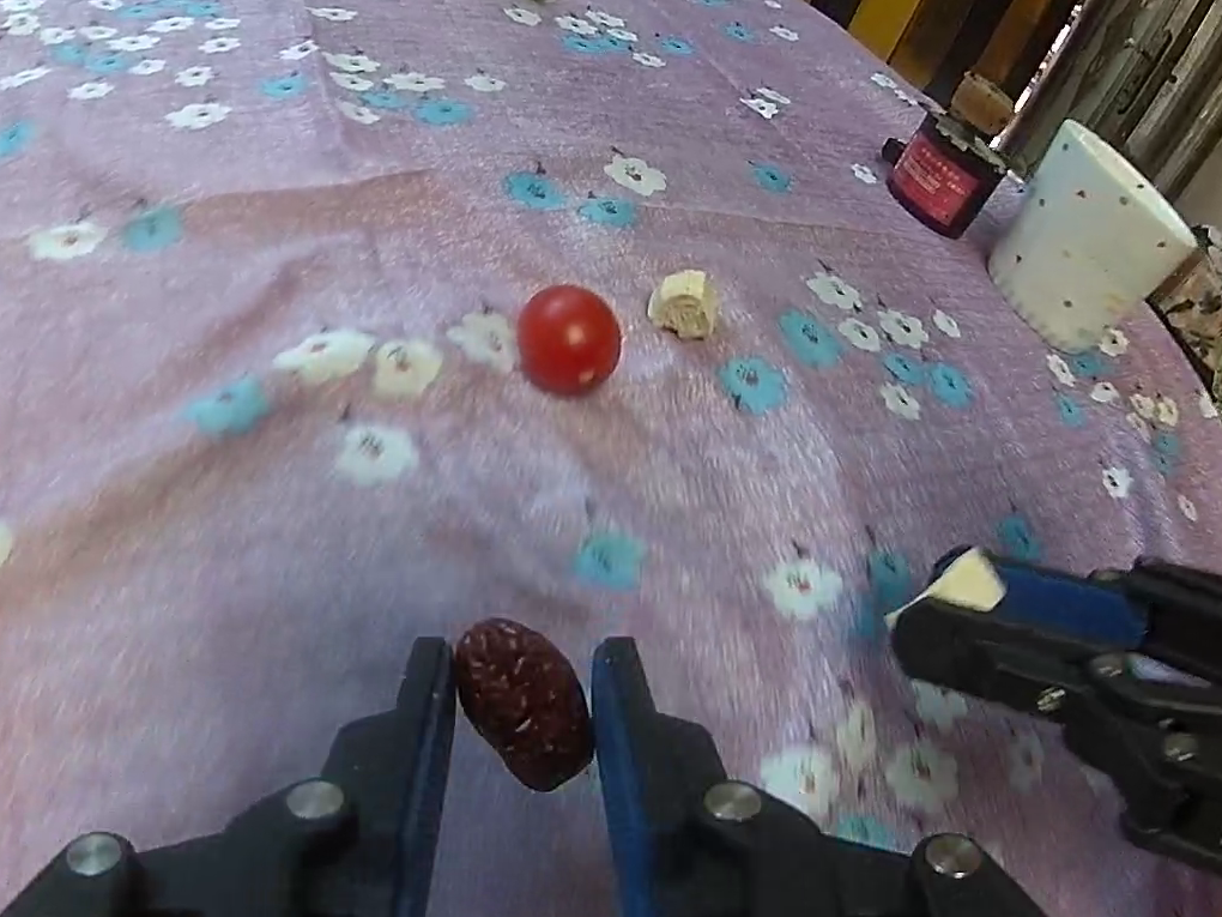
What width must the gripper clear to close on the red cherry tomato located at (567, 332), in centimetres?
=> 2.8 centimetres
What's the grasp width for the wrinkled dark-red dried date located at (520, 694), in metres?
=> 0.018 metres
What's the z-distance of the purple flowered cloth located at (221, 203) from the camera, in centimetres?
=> 21.8 centimetres
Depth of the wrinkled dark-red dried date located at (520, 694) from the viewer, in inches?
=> 4.4 inches
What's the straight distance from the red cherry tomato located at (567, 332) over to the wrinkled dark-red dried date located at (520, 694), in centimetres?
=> 11.0 centimetres
